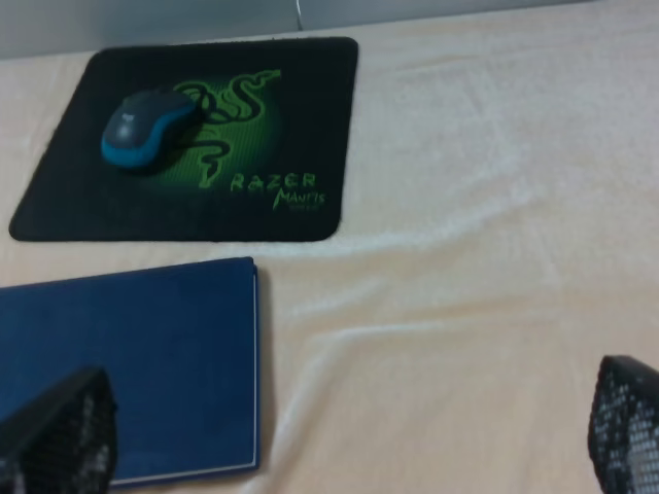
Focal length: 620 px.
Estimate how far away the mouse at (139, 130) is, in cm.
58.9
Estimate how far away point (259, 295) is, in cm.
45.9
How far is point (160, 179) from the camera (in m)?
0.544
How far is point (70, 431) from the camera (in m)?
0.100
